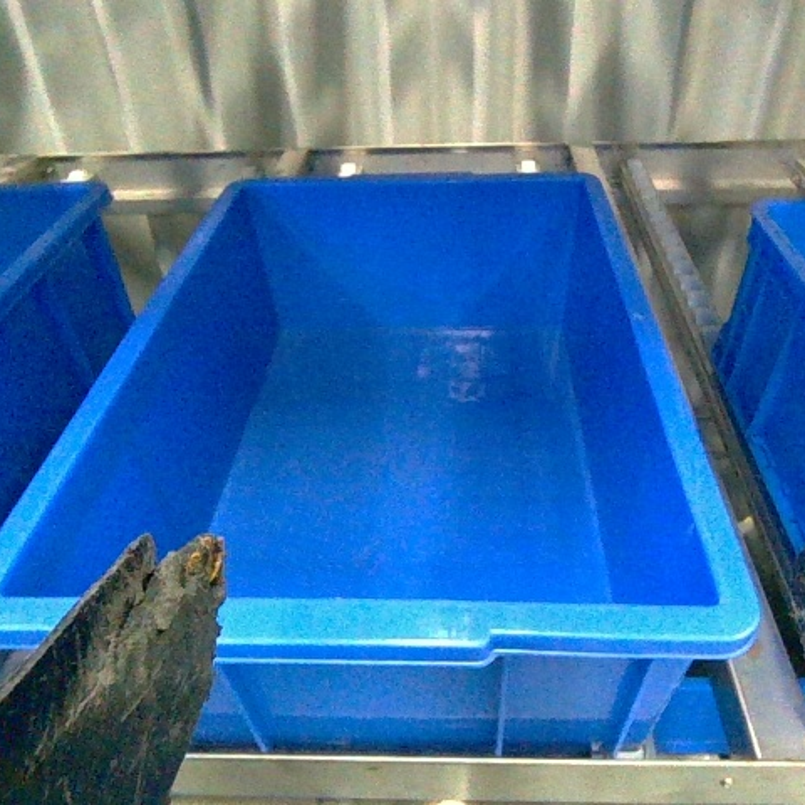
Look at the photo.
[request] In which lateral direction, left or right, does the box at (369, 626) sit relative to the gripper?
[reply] left
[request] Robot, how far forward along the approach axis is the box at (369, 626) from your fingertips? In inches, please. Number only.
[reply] 4.7
